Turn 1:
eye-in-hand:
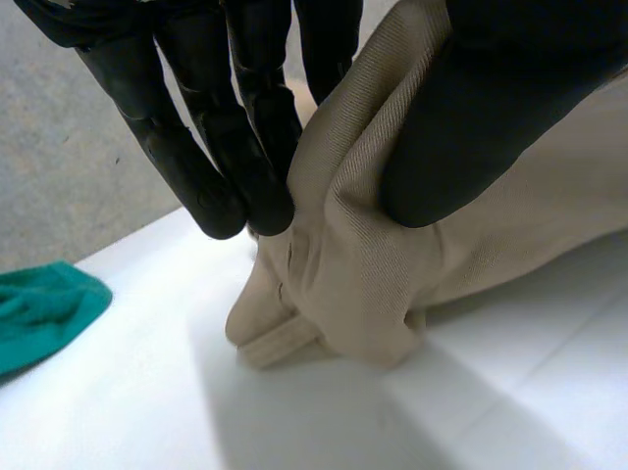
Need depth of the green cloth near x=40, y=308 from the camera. 30.4 cm.
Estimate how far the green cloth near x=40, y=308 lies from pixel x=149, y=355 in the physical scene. 12.9 cm.
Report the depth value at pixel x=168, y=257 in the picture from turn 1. 38.3 cm.
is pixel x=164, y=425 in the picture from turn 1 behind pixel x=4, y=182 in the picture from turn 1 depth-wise No.
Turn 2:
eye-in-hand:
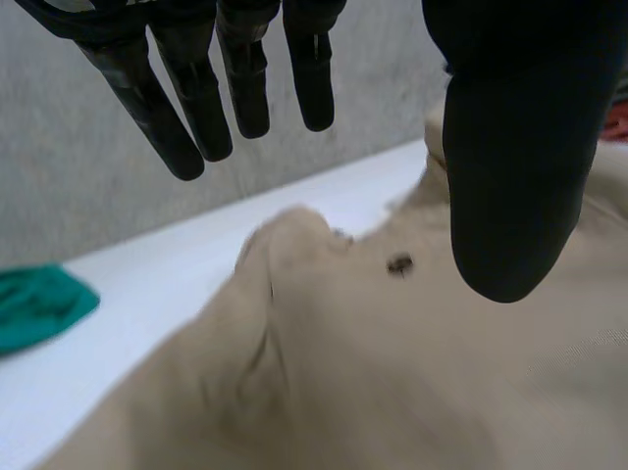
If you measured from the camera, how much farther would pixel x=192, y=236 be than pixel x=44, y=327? 22.8 cm.
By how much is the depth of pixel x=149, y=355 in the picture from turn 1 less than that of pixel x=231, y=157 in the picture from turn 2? 47.3 cm.
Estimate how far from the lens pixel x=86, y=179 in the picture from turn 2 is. 62.2 cm.
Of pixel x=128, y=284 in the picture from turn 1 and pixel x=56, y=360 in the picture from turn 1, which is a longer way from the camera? Pixel x=128, y=284 in the picture from turn 1.
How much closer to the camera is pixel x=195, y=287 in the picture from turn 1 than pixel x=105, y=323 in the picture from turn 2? 8.5 cm.
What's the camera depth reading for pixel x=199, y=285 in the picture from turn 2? 43.7 cm.
